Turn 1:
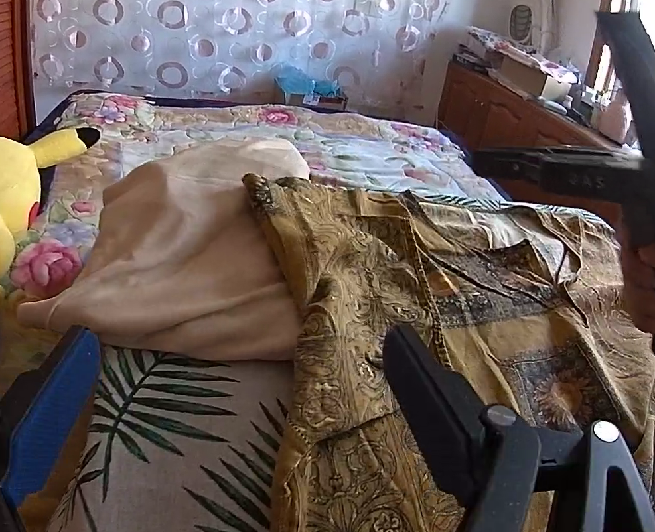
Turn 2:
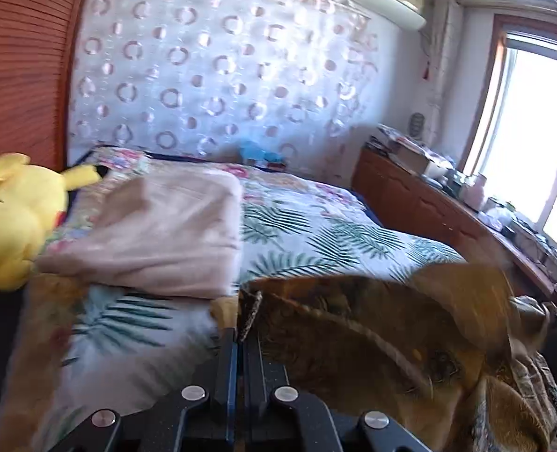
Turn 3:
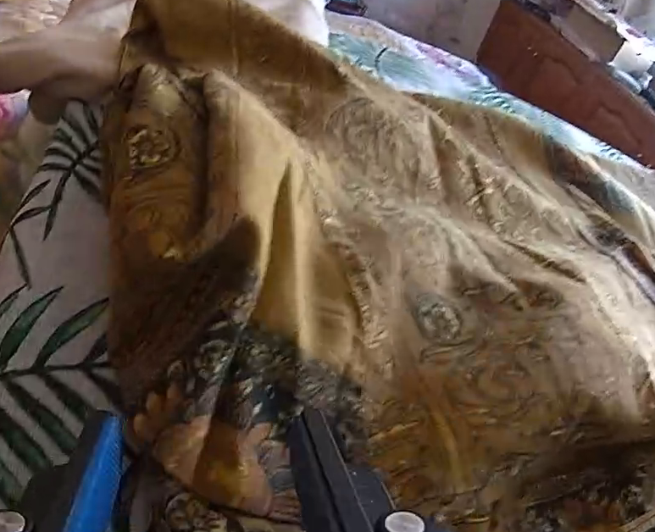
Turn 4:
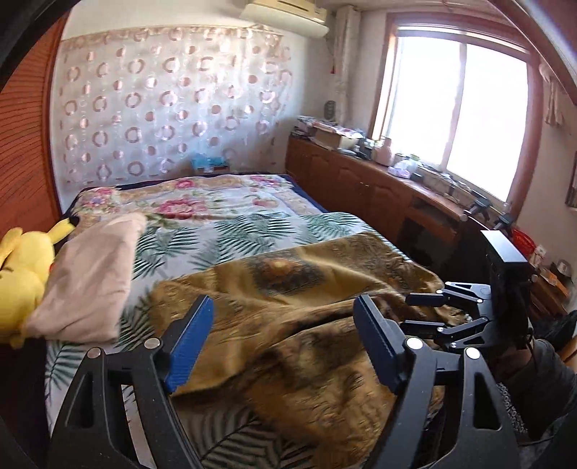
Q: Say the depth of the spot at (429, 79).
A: 120.9 centimetres
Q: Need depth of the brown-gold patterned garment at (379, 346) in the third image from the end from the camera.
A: 14.9 centimetres
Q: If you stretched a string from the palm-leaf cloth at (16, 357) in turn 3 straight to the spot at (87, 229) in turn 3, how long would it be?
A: 5.9 centimetres
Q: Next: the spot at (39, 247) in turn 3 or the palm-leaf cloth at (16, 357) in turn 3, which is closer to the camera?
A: The palm-leaf cloth at (16, 357) in turn 3
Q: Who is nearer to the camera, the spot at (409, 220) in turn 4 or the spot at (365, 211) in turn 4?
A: The spot at (409, 220) in turn 4
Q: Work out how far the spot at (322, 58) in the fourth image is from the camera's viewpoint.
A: 181.3 centimetres
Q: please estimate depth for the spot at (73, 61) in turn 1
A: 153.7 centimetres
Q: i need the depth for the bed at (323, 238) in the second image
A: 40.6 centimetres
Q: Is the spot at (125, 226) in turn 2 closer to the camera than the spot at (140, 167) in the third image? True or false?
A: False
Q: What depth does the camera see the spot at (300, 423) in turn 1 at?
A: 18.7 centimetres
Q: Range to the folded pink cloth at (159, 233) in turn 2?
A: 26.7 centimetres
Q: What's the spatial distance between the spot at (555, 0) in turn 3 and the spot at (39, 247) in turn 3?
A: 237.6 centimetres
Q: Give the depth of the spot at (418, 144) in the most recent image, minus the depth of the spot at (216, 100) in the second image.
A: -34.5 centimetres
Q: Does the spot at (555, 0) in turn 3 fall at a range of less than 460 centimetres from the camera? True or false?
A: True
